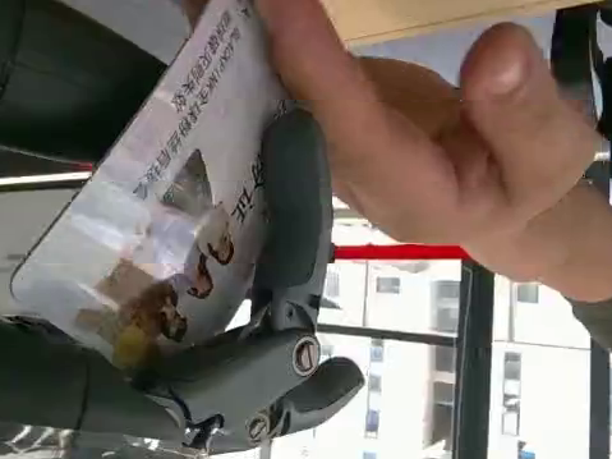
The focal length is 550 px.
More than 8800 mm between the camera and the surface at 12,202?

no

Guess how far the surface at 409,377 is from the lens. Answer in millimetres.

3599 mm

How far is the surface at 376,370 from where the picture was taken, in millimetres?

3707 mm

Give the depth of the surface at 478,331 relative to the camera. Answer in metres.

3.290 m

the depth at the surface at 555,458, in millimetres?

3132 mm

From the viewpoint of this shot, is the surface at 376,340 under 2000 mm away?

no

